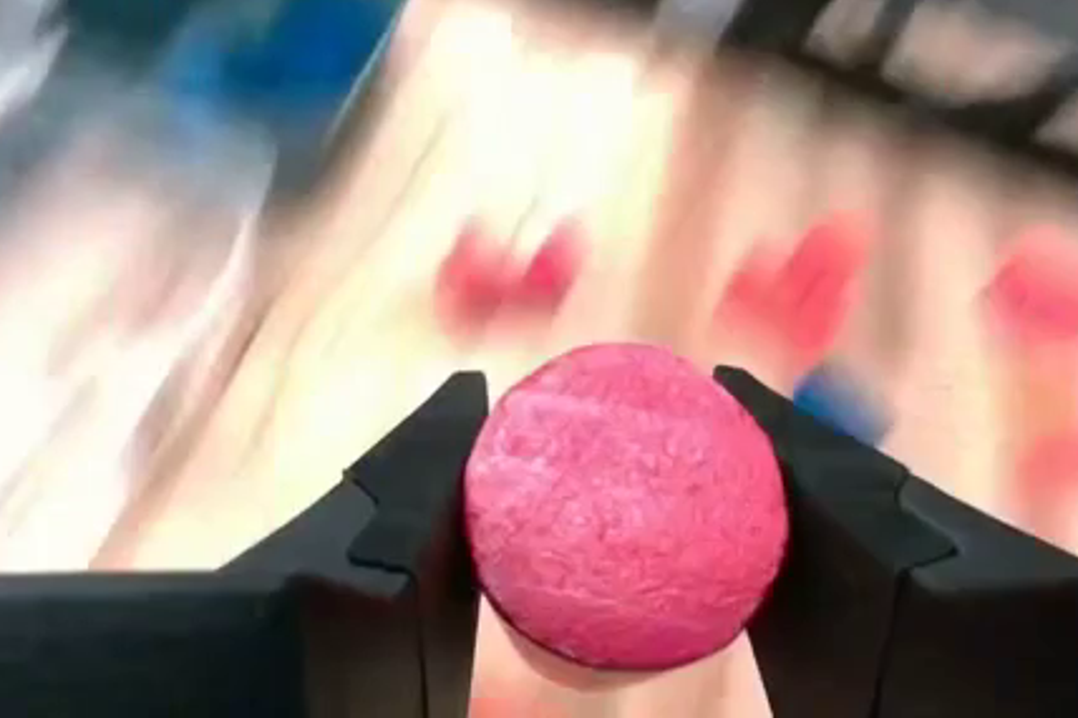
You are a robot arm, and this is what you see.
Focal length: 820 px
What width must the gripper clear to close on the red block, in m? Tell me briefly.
Around 0.030 m, I'd say.
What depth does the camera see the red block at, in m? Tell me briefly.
0.074 m, roughly.
